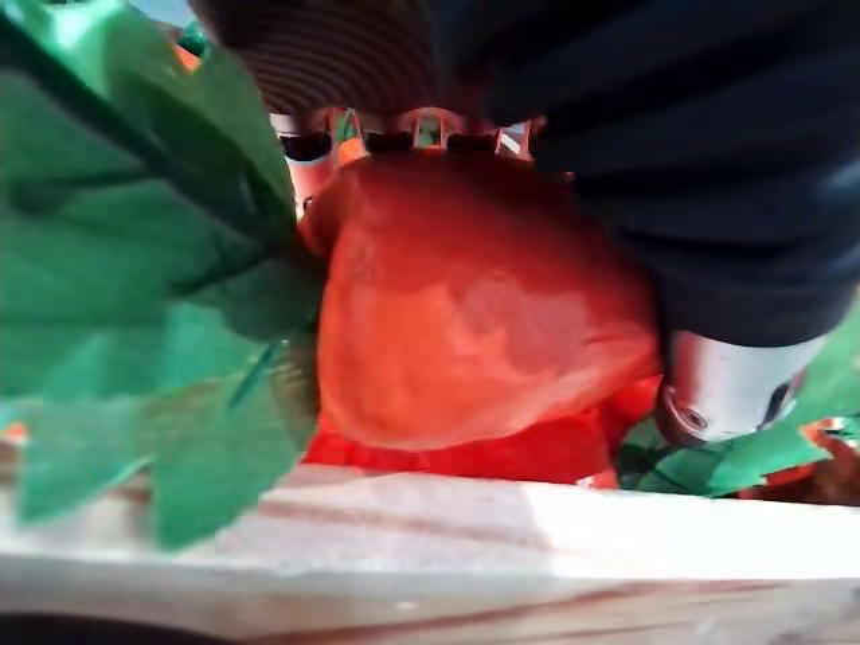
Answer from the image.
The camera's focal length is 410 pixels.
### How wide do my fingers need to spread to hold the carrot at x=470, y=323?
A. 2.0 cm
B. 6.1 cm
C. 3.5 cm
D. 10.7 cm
B.

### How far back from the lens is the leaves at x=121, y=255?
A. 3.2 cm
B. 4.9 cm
B.

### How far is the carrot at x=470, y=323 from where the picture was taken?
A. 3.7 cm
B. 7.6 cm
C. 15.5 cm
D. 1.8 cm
B.

